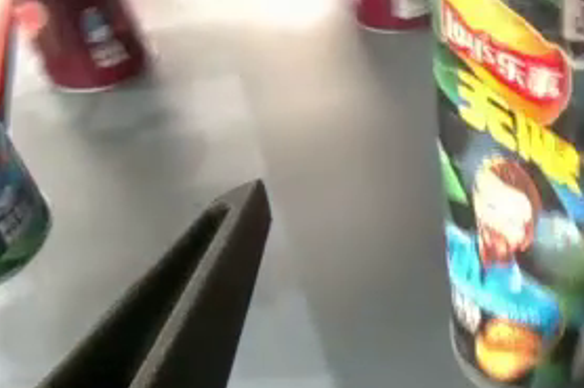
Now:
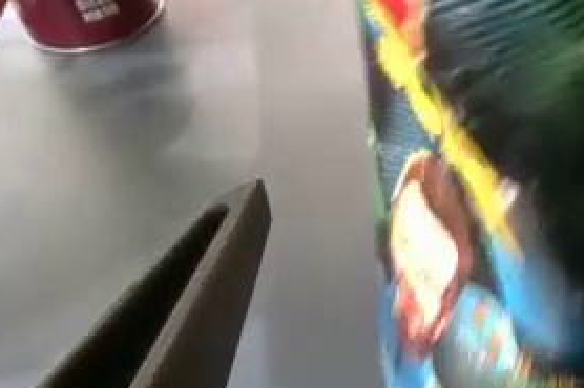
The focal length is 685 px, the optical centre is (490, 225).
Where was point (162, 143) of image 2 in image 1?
[183, 159]
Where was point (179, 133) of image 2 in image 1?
[195, 151]
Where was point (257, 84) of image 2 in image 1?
[247, 110]
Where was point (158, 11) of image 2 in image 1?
[153, 56]
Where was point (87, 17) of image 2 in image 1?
[99, 64]
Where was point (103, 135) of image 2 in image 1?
[134, 156]
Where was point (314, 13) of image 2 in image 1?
[280, 51]
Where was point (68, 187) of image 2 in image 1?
[118, 197]
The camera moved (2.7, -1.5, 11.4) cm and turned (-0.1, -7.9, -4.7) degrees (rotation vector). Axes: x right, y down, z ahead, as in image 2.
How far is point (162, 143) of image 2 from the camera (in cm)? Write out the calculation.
Match in image 1: (183, 159)
Lens distortion: small
With the camera's turn undone = (183, 159) rotated by (0.1, 7.9, 4.7) degrees = (296, 141)
Parallax in x = 296 − 162 = 134 px
Pixels from centre = 296 − 490 = -194 px
Depth = (focal length × move right − pixels from centre × move ahead) / parallax = (685 × 2.7 − (-194) × 11.4) / 134 = (1849.5 − (-2211.6)) / 134 = 4061.1 / 134 = 30.3 cm
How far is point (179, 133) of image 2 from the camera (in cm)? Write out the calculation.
Match in image 1: (195, 151)
Lens distortion: small
With the camera's turn undone = (195, 151) rotated by (0.1, 7.9, 4.7) degrees = (308, 134)
Parallax in x = 308 − 179 = 129 px
Pixels from centre = 308 − 490 = -182 px
Depth = (focal length × move right − pixels from centre × move ahead) / parallax = (685 × 2.7 − (-182) × 11.4) / 129 = (1849.5 − (-2074.8)) / 129 = 3924.3 / 129 = 30.4 cm
